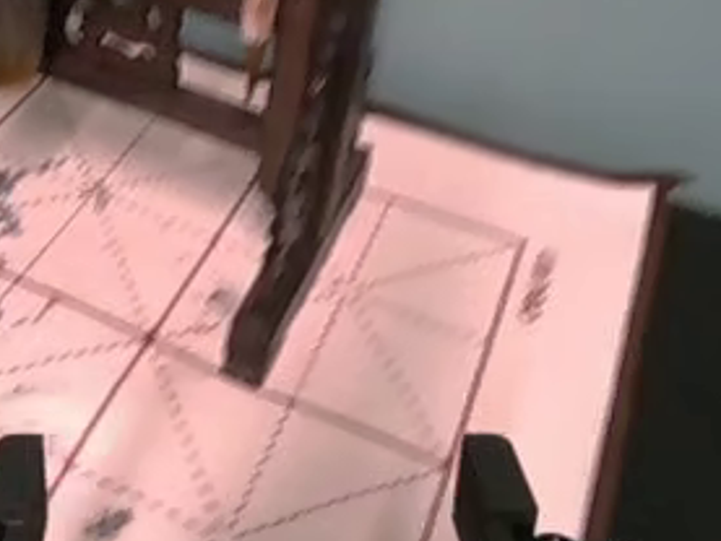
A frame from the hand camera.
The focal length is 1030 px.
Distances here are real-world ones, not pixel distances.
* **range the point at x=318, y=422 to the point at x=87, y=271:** 3.7 inches
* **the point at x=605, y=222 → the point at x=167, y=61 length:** 6.9 inches
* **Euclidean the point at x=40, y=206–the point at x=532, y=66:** 7.7 inches
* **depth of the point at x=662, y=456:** 12.9 inches
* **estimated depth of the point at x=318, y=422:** 12.5 inches
